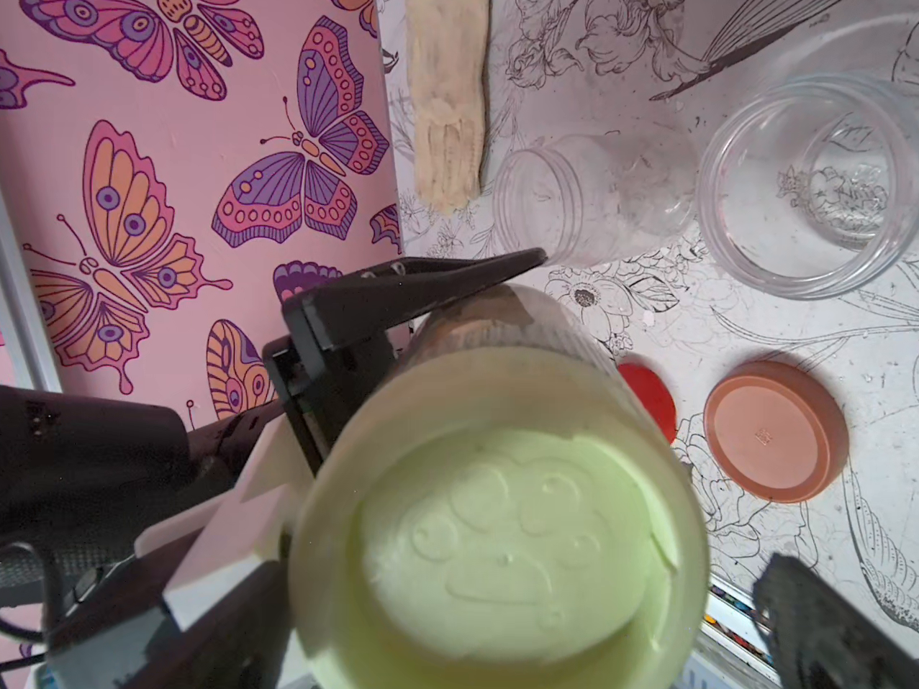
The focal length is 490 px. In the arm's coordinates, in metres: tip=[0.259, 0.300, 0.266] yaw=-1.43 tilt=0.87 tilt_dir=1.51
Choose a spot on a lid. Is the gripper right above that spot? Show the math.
Lid: pixel (504, 549)
Spot straight below the gripper: (529, 590)
Offset right in the image ≈ -0.001 m
Offset up in the image ≈ 0.011 m
Image right, in the arm's axes = (cos(yaw), sin(yaw)) = (cos(-1.43), sin(-1.43)) = (0.140, -0.990)
Image up, in the arm's axes = (-sin(yaw), cos(yaw)) = (0.990, 0.140)
Move = offset right × image right + offset up × image up = -0.001 × (0.140, -0.990) + 0.011 × (0.990, 0.140) = (0.011, 0.003) m
New position = tip + move = (0.259, 0.300) + (0.011, 0.003) = (0.270, 0.303) m
Distance to move = √(0.011² + 0.003²) = 0.011 m
Lined up (within 0.02 m)? 0.011 < 0.02, so yes
